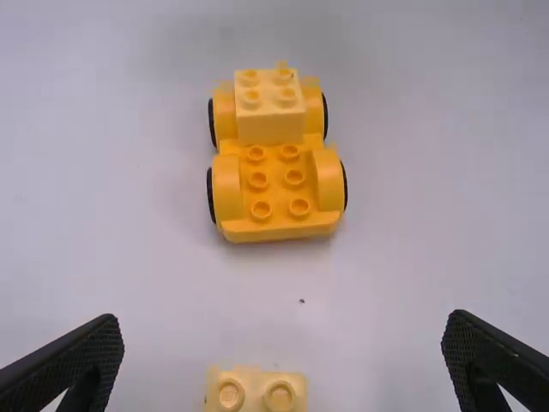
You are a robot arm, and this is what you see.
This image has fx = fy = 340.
Input: How much should the hand move in the plane at right angles to the fingers to point right at the block at <241, 390>? Report lengths in m. Tell me briefly.
Output: 0.013 metres left and 0.025 metres down in the gripper's frame.
Input: What's the camera's distance to the block at <241, 390>? Report lengths in m. Tell me briefly.
Output: Close to 0.105 metres.
